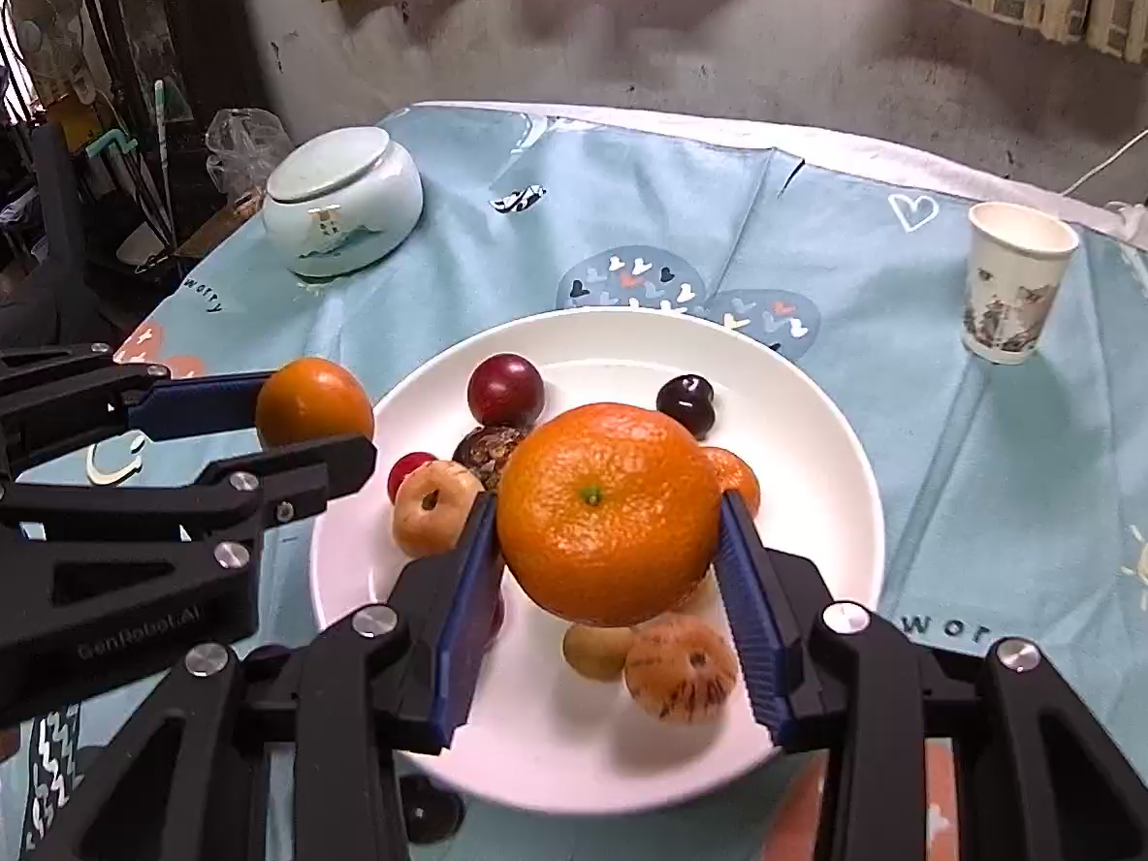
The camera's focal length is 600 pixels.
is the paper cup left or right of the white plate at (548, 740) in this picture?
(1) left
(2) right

2

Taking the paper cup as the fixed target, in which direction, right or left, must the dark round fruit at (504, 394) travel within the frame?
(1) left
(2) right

2

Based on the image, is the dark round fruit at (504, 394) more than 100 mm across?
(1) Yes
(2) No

2

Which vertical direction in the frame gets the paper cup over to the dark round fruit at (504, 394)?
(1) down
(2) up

1

